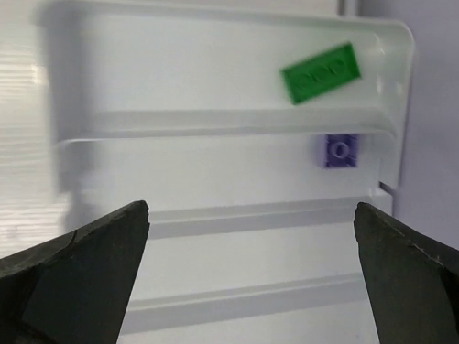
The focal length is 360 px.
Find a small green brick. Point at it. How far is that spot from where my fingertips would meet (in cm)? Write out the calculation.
Where the fingertips would meet: at (249, 210), depth ~ 14.9 cm
Small green brick: at (325, 71), depth ~ 30.0 cm
Ahead = object depth - fingertip depth = 30.0 - 14.9 = 15.1 cm
Right of the fingertips ~ 5.8 cm
Down from the fingertips ~ -9.7 cm
Total distance = sqrt(ahead**2 + right**2 + down**2) = sqrt(15.1**2 + 5.8**2 + (-9.7)**2) = 18.9 cm
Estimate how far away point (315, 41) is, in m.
0.299
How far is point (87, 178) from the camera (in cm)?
28.2
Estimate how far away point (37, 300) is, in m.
0.077
